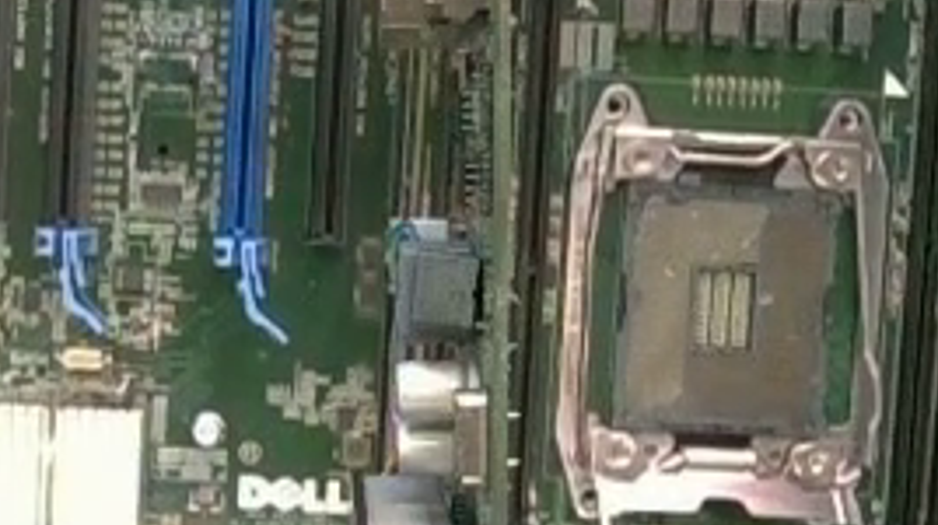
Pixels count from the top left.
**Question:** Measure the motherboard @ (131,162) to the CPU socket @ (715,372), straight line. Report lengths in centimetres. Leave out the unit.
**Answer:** 15

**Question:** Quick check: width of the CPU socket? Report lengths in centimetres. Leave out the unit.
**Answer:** 8

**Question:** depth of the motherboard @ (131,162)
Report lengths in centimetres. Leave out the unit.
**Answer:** 33

